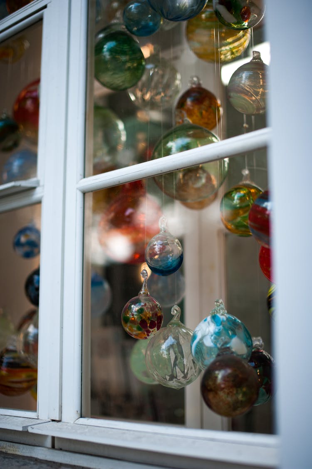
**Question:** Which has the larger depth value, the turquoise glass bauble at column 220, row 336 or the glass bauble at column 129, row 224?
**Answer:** glass bauble

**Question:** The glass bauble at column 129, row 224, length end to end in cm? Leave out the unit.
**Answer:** 15

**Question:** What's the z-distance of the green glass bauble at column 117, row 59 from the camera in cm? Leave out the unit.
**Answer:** 124

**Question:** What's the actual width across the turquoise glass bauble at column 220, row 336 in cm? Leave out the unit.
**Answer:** 9

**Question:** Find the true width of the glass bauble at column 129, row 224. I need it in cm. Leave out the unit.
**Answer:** 11

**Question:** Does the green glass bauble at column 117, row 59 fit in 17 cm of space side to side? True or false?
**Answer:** True.

